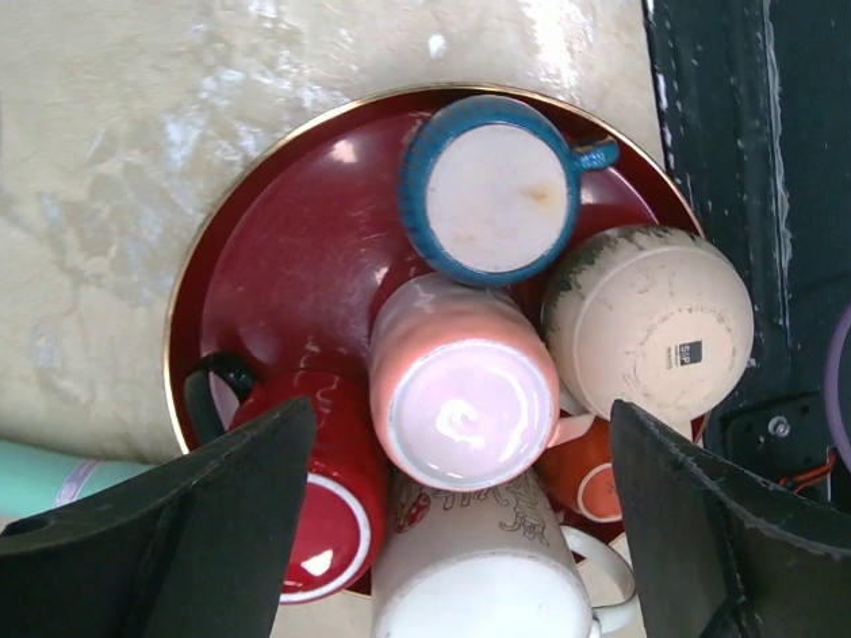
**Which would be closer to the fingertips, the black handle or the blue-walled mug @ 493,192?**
The blue-walled mug.

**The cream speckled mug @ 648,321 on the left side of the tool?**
No.

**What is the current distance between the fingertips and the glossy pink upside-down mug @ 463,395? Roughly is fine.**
About 9 centimeters.

